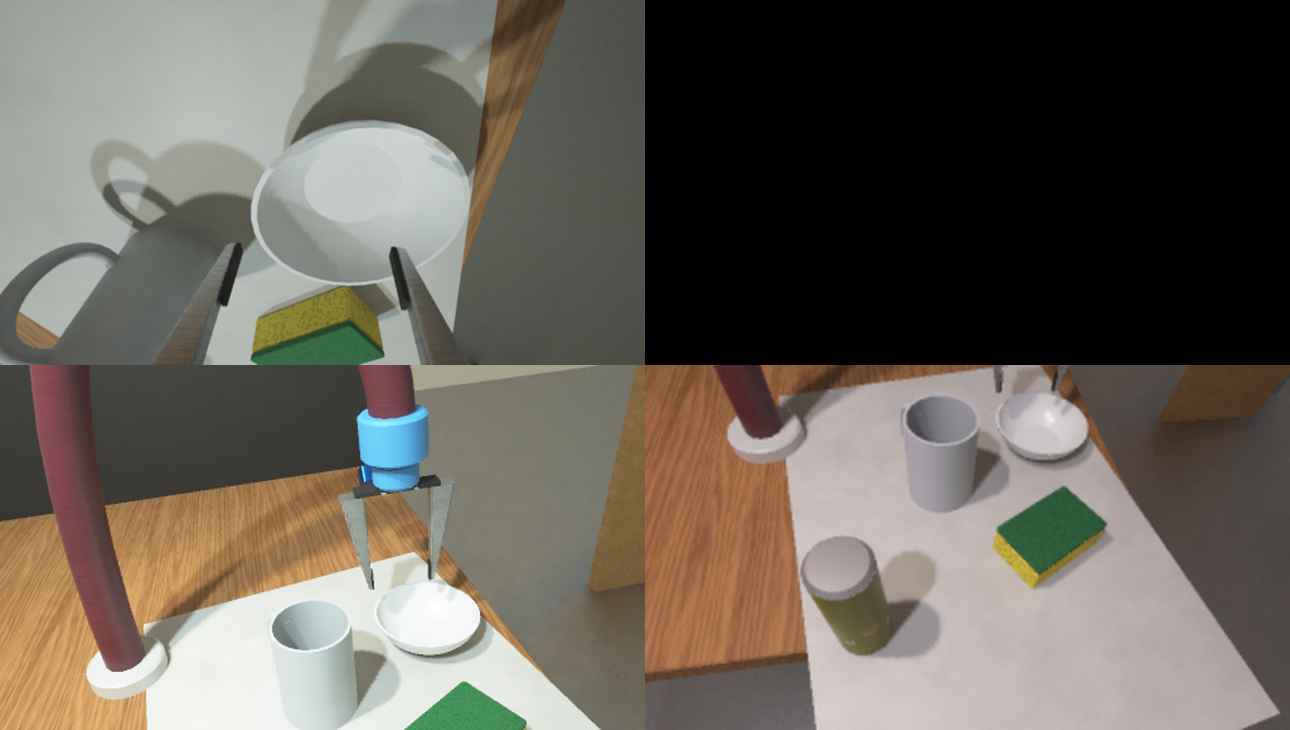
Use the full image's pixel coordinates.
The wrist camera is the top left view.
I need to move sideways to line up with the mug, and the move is 12 centimetres to the left.
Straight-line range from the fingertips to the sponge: 15 centimetres.
